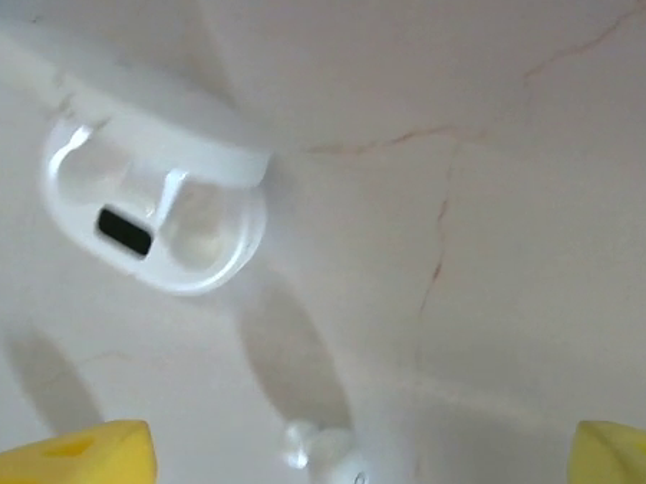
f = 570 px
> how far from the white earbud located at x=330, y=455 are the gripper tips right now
I estimate 0.059 meters.
